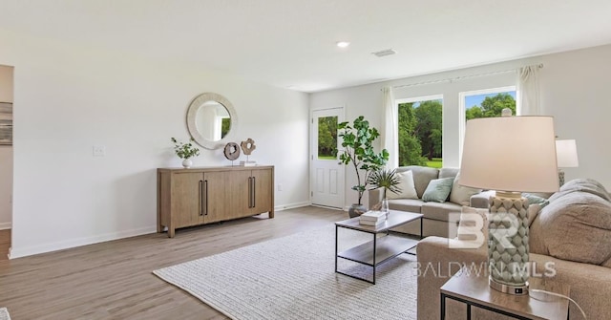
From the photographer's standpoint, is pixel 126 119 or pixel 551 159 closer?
pixel 551 159

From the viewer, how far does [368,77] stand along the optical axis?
5.45 m

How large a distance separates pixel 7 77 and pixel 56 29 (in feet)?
7.60

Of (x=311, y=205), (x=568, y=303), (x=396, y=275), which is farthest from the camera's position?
(x=311, y=205)

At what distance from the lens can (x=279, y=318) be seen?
2.21 m

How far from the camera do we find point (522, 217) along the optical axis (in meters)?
1.34

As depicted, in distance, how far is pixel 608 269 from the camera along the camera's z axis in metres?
1.36

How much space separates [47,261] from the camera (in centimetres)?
334

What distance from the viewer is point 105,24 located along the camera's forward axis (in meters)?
3.18

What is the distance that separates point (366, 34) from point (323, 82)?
2413 mm

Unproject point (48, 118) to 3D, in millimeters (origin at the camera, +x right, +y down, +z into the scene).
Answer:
(-2861, -457, 3643)

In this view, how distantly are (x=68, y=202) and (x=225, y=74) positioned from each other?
9.19 ft

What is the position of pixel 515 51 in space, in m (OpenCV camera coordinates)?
(2.55, -1.32, 3.98)

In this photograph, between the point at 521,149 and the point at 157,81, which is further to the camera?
the point at 157,81

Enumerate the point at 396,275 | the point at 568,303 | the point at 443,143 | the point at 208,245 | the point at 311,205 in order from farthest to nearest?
1. the point at 311,205
2. the point at 443,143
3. the point at 208,245
4. the point at 396,275
5. the point at 568,303

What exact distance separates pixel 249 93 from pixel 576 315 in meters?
5.17

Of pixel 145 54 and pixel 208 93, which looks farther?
pixel 208 93

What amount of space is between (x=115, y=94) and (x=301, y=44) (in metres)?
2.43

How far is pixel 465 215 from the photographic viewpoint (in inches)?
76.5

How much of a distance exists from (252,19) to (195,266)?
239 cm

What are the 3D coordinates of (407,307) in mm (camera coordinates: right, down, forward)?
(731, 1056, 2354)

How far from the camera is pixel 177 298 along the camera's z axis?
252 centimetres

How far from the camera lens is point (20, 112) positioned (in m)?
3.47
